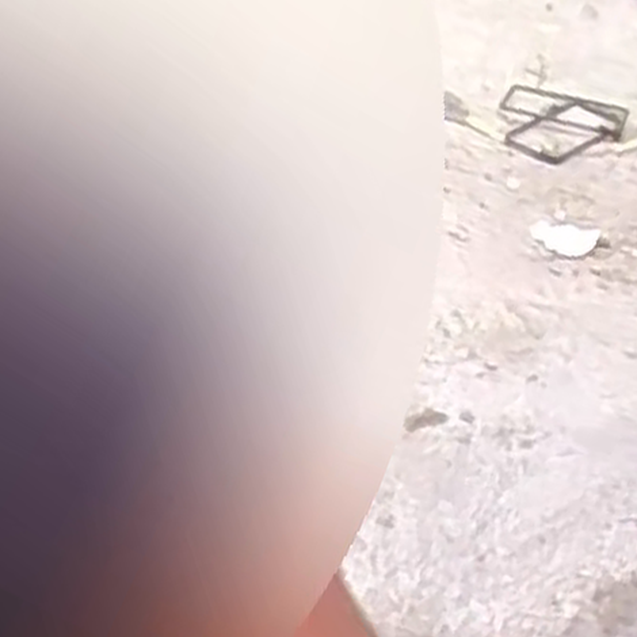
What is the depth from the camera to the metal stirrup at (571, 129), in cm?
123.4
